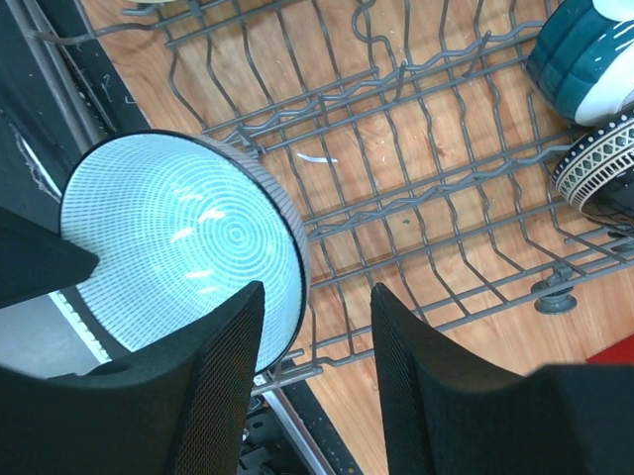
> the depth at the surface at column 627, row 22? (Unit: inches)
9.3 inches
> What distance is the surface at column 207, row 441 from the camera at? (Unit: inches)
3.3 inches
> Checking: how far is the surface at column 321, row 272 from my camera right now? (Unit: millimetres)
388 millimetres
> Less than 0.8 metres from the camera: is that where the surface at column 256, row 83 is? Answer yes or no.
yes
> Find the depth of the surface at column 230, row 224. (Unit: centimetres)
19.4 centimetres
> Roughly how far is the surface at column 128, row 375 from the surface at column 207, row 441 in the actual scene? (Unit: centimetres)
2.5 centimetres
